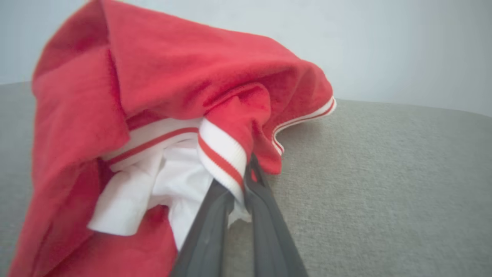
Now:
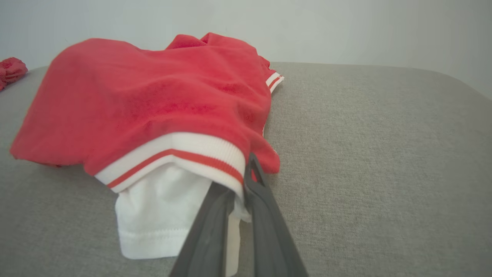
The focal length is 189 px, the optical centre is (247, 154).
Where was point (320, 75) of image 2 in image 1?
[363, 135]
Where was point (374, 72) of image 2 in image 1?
[432, 129]
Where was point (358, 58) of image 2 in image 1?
[388, 88]
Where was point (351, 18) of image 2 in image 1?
[386, 41]
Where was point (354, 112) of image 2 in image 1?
[441, 235]
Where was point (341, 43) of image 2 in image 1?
[369, 69]
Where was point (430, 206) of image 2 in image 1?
out of view
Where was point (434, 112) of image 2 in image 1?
out of view
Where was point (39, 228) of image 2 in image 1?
out of view
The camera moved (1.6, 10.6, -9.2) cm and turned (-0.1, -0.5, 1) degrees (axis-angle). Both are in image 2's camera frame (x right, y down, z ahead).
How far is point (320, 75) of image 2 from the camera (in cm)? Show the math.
Match in image 1: (363, 135)
Lens distortion: small
Corrected for the turn = (363, 135) rotated by (0.1, 0.5, -1) degrees = (365, 133)
Disparity in y = 133 − 75 = 58 px
Pixels from centre = 133 − 154 = -21 px
Depth = (focal length × move down − pixels from centre × move ahead) ÷ disparity = (189 × 10.6 − (-21) × (-9.2)) ÷ 58 = (2003.4 − 193.2) ÷ 58 = 1810.2 ÷ 58 = 31.2 cm
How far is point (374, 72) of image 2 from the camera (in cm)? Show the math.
Match in image 1: (432, 129)
Lens distortion: too large to triangulate
Depth ≈ 32.3 cm
